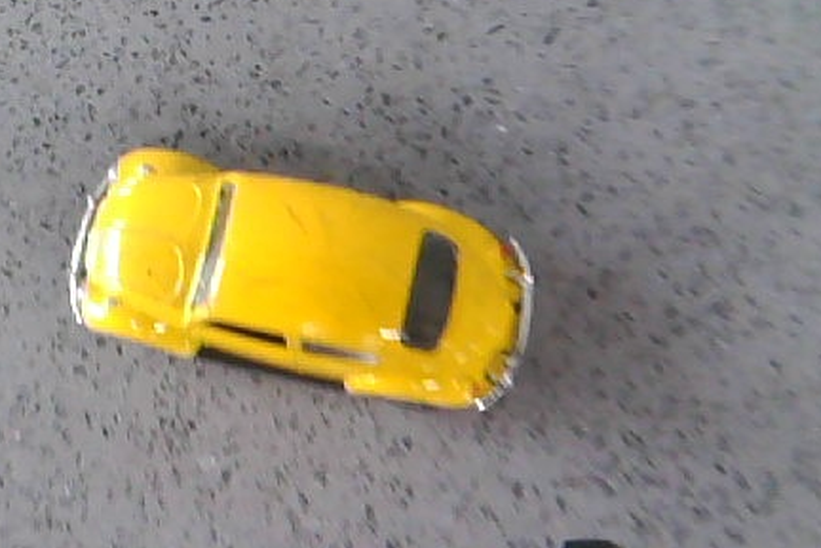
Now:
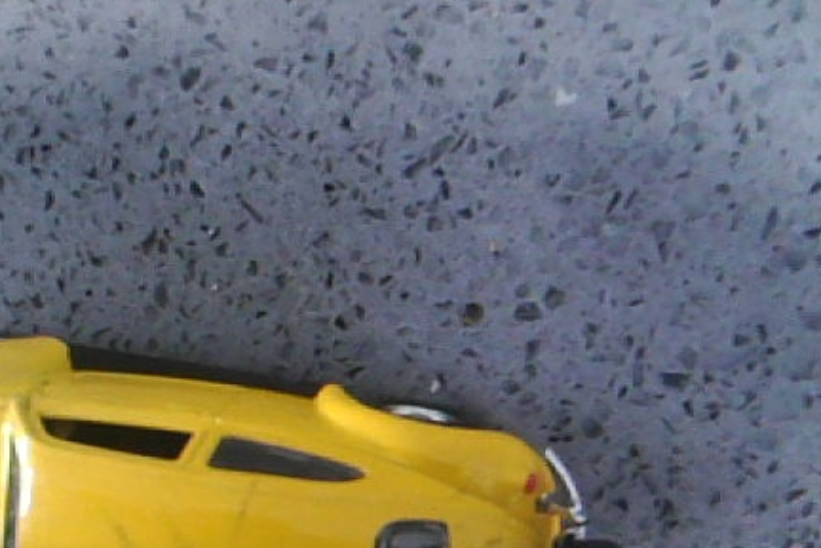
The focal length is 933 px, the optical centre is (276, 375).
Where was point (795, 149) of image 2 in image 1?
out of view
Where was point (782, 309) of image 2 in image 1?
out of view
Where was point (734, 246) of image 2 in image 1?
out of view
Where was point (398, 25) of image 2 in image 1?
out of view
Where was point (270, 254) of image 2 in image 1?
out of view
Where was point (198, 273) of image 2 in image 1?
out of view
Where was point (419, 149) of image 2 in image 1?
out of view
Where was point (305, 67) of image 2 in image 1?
out of view
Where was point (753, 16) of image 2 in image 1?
out of view
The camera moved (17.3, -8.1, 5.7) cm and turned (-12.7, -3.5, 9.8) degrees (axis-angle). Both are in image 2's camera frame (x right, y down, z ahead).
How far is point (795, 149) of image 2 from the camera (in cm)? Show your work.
Same point in image 1: out of view, so can't triangulate
Estimated depth ≈ 12.7 cm
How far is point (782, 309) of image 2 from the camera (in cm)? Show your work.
Same point in image 1: out of view, so can't triangulate
Estimated depth ≈ 12.9 cm
